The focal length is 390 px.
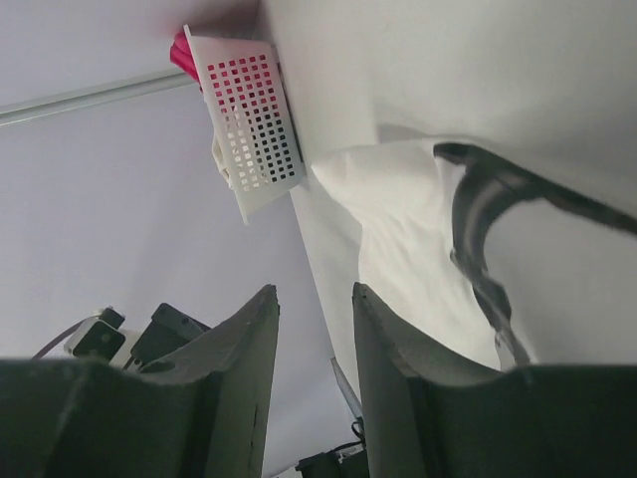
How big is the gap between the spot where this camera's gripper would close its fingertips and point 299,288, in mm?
806

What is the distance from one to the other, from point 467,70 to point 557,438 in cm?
16.2

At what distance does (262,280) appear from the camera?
3.028 feet

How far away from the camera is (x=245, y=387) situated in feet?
0.275

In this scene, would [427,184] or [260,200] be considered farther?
[260,200]

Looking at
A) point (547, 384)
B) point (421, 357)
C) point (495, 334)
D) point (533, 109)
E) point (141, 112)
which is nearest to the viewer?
point (547, 384)

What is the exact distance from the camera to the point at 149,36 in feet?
1.785

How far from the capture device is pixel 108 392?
0.121 feet

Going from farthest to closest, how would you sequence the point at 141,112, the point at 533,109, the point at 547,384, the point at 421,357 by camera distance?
1. the point at 141,112
2. the point at 533,109
3. the point at 421,357
4. the point at 547,384

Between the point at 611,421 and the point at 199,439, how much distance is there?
52mm

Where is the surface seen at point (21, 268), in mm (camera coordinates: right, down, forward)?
(-610, 49, 786)

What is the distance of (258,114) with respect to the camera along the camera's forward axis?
509 millimetres

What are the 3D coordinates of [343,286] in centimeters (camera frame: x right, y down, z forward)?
(3.5, 6.0, 55.9)

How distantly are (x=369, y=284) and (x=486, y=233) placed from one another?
0.512 ft

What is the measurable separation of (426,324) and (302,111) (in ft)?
1.090

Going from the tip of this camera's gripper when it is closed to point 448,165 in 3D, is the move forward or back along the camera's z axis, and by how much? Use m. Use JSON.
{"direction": "forward", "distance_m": 0.023}

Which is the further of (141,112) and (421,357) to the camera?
(141,112)

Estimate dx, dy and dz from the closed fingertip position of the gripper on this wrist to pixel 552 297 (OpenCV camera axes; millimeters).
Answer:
(92, 3, 1)

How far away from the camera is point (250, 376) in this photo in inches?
3.49

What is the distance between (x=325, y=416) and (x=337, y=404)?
4.6 centimetres

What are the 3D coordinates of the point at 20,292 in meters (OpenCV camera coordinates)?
(-0.618, 0.099, 0.794)

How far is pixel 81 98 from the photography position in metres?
0.742

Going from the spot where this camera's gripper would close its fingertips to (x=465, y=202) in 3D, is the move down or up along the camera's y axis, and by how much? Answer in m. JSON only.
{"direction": "up", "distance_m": 0.033}

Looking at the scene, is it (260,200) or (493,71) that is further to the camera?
(260,200)

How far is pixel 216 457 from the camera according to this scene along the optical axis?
0.067 m

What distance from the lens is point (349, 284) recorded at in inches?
20.28

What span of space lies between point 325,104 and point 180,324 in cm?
26.9
